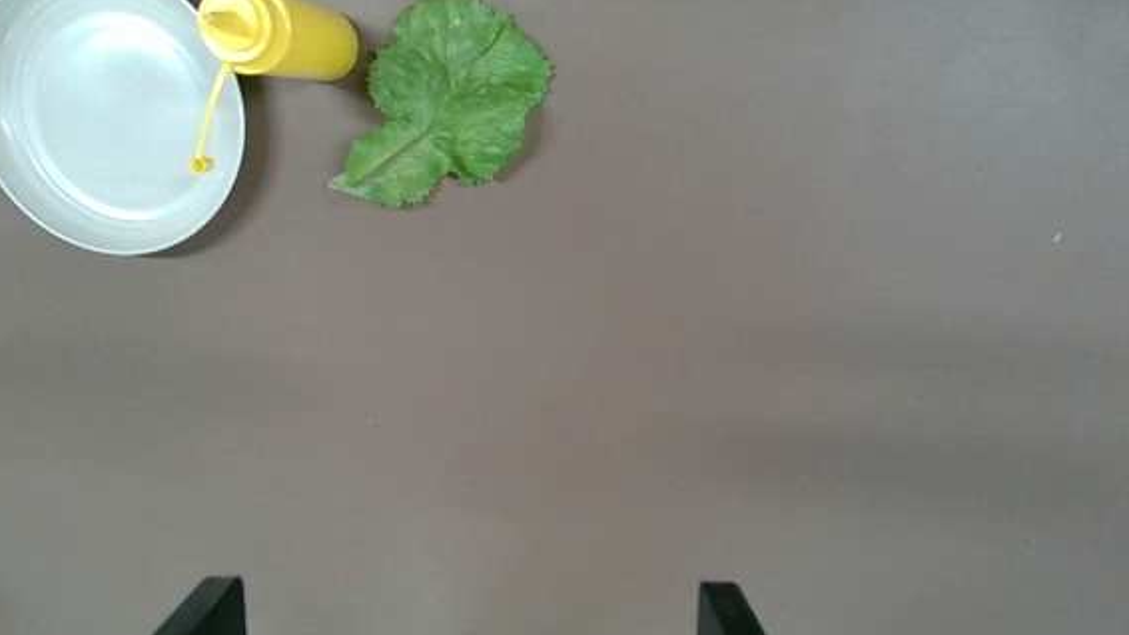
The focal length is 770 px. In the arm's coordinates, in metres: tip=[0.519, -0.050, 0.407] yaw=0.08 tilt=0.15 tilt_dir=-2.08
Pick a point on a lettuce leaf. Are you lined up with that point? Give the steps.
Lettuce leaf: pixel (439, 102)
Spot straight below the gripper: (554, 269)
Offset right in the picture ≈ -0.076 m
Offset up in the picture ≈ 0.116 m
Picture right, in the arm's axes = (cos(yaw), sin(yaw)) = (cos(0.08), sin(0.08)) = (0.997, 0.080)
Picture up, in the arm's axes = (-sin(yaw), cos(yaw)) = (-0.080, 0.997)
Move = offset right × picture right + offset up × picture up = -0.076 × (0.997, 0.080) + 0.116 × (-0.080, 0.997) = (-0.085, 0.110) m
New position = tip + move = (0.519, -0.050) + (-0.085, 0.110) = (0.434, 0.060) m
Distance to move = √((-0.085)² + 0.110²) = 0.139 m
Lined up (within 0.02 m)? 0.139 ≥ 0.02, so no
